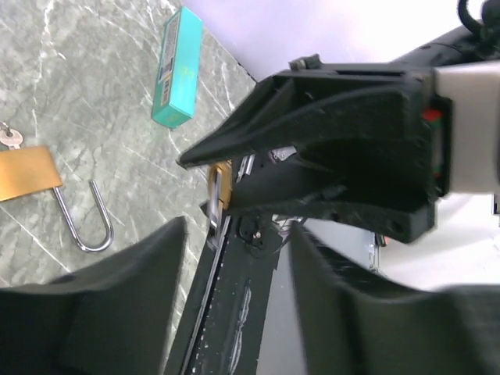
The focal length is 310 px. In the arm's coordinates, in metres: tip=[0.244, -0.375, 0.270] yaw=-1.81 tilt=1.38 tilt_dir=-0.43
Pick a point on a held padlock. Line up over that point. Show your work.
Held padlock: pixel (221, 187)
Where the gripper would land: (70, 275)
Offset right in the image ≈ 0.003 m
Offset up in the image ≈ 0.026 m
Image right, in the arm's axes = (cos(yaw), sin(yaw)) = (cos(-1.81), sin(-1.81)) = (-0.237, -0.972)
Image up, in the arm's axes = (-sin(yaw), cos(yaw)) = (0.972, -0.237)
Move = offset right × image right + offset up × image up = 0.003 × (-0.237, -0.972) + 0.026 × (0.972, -0.237) = (0.025, -0.009) m
Target = tip + move = (0.244, -0.375) + (0.025, -0.009) = (0.269, -0.384) m
Length of the move = √(0.025² + (-0.009)²) = 0.027 m
Lined up to begin with (within 0.02 m)? 0.027 ≥ 0.02, so no
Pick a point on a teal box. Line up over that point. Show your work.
Teal box: pixel (177, 67)
Where the gripper would land: (70, 275)
Offset right in the image ≈ 0.056 m
Offset up in the image ≈ 0.287 m
Image right, in the arm's axes = (cos(yaw), sin(yaw)) = (cos(-1.81), sin(-1.81)) = (-0.237, -0.972)
Image up, in the arm's axes = (-sin(yaw), cos(yaw)) = (0.972, -0.237)
Move = offset right × image right + offset up × image up = 0.056 × (-0.237, -0.972) + 0.287 × (0.972, -0.237) = (0.266, -0.122) m
Target = tip + move = (0.244, -0.375) + (0.266, -0.122) = (0.510, -0.497) m
Length of the move = √(0.266² + (-0.122)²) = 0.293 m
Lined up to begin with (within 0.02 m)? 0.293 ≥ 0.02, so no
